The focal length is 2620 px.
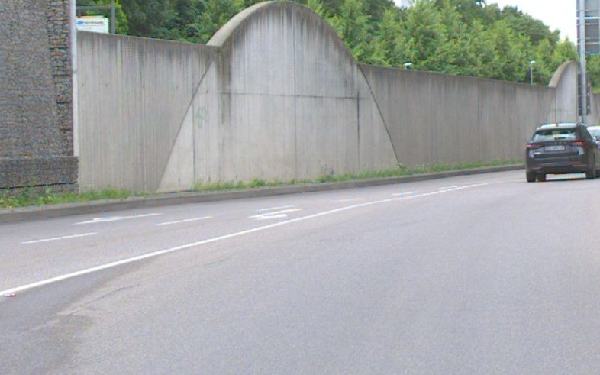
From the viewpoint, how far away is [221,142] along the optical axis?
191 ft

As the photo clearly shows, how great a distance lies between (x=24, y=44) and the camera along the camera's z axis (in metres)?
46.9

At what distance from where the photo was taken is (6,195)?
44.5m

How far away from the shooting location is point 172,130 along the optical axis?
2147 inches

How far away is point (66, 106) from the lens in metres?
48.7

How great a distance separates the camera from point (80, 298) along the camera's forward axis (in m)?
21.6
